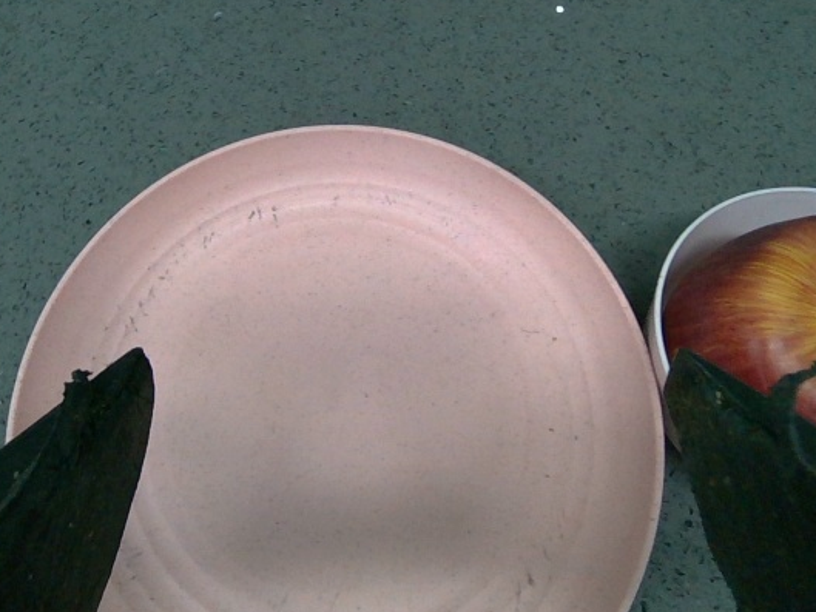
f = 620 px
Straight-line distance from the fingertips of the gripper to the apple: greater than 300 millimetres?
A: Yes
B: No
B

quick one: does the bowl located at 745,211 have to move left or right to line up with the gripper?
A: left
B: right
A

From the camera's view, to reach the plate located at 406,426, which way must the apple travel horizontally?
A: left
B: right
A

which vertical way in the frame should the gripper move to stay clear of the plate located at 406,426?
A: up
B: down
A

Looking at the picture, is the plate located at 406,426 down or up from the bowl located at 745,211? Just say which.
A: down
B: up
A

